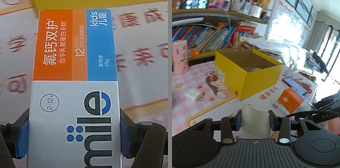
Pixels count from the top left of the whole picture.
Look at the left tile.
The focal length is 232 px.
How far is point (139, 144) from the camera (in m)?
0.091
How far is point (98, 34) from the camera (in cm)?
14.0
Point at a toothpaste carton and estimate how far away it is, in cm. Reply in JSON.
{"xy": [76, 87], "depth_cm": 12.4}
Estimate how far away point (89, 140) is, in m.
0.110
